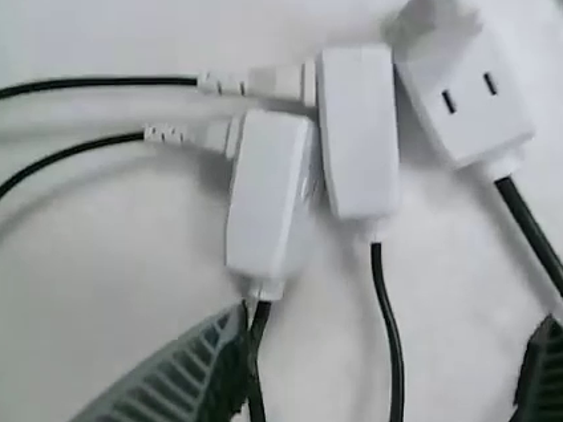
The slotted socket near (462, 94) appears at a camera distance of 0.167m.
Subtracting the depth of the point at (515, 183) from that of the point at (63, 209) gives 0.033m.
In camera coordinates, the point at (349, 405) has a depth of 0.198m.
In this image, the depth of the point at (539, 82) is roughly 0.180m.
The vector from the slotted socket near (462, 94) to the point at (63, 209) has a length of 0.141m.
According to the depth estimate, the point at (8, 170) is 0.220m from the camera.
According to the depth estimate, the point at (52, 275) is 0.218m from the camera.
